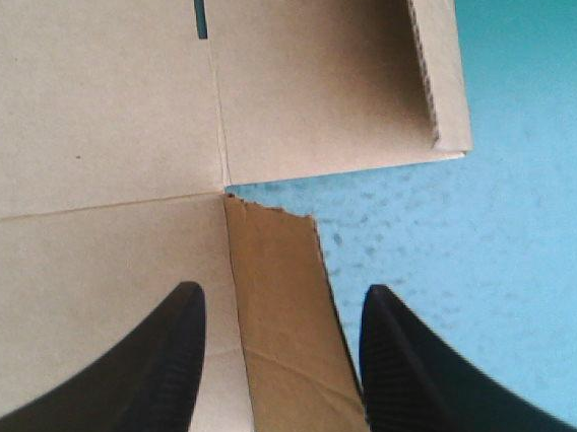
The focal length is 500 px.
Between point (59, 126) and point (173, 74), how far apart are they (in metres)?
0.046

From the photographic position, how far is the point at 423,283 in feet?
0.735

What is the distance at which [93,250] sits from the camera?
0.187m

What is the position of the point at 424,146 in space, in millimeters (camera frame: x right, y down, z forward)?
(60, -31, 222)

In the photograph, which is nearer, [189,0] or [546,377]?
[189,0]

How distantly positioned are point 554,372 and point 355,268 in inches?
4.41

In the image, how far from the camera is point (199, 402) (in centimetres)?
20.0

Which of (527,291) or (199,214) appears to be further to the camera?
(527,291)

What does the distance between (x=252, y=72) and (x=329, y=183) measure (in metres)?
0.056

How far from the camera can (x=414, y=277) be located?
0.223m

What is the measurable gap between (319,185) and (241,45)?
66mm

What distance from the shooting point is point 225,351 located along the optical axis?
0.201m

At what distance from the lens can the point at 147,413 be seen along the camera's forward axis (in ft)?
0.247

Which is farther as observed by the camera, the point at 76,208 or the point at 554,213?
the point at 554,213

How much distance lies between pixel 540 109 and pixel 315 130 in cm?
11.1

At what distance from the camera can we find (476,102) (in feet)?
0.748

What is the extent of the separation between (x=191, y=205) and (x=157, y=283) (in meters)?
0.032

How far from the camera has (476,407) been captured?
74mm

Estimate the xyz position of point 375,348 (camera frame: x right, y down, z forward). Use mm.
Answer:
(18, 28, 108)

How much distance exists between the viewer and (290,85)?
206 mm

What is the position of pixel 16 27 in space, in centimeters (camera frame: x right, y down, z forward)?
(-9.9, -6.9, 17.9)
